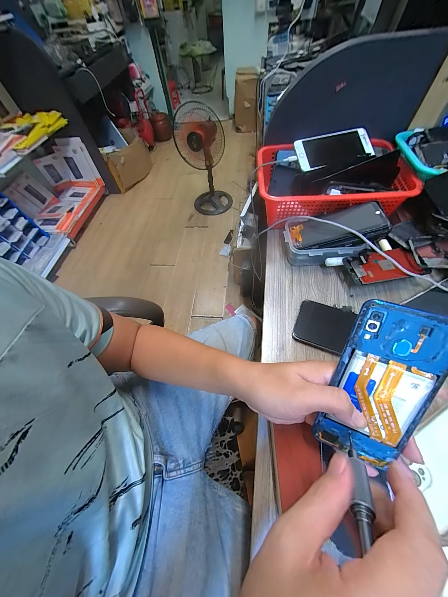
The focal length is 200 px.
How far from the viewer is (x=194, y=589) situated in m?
0.305

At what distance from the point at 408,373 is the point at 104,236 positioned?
1993 mm

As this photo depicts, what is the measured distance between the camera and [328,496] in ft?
0.468

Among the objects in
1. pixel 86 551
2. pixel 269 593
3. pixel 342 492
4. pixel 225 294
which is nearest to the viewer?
pixel 269 593

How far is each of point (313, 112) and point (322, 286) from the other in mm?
388

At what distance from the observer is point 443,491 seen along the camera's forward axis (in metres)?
0.236

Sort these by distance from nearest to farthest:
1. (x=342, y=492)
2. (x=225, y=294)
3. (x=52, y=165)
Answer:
1. (x=342, y=492)
2. (x=225, y=294)
3. (x=52, y=165)

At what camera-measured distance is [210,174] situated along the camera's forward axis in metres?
1.542

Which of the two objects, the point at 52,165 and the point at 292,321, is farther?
the point at 52,165

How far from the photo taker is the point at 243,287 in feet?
4.224

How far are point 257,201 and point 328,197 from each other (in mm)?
748

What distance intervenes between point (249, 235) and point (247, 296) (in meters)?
0.381

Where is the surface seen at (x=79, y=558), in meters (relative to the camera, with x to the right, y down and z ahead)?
(-0.153, 0.277, 0.218)

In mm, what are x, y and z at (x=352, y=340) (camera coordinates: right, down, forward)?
(116, 38, 185)

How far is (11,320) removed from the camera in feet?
0.647

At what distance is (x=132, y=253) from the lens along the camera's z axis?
1.603 meters

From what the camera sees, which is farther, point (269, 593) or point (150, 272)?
point (150, 272)

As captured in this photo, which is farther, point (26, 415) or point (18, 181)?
point (18, 181)

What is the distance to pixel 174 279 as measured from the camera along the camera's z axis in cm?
139.8

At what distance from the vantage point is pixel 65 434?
0.223m

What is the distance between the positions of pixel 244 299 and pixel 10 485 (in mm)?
1145

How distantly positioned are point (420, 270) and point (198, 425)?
20.26 inches

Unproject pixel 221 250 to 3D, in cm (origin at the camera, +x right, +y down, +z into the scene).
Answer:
(-1.9, -34.4, 145.9)
